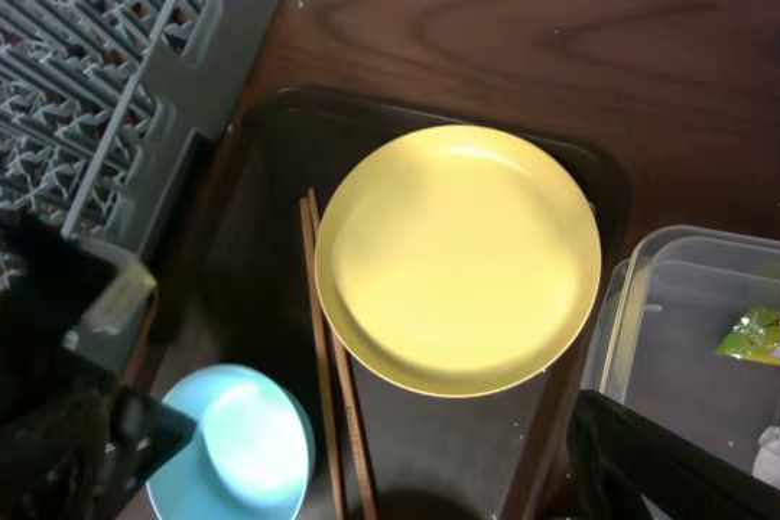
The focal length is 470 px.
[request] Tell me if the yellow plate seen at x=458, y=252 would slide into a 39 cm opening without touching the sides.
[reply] Yes.
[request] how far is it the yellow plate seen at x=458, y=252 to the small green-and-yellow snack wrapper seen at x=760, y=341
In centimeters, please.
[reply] 16.7 cm.
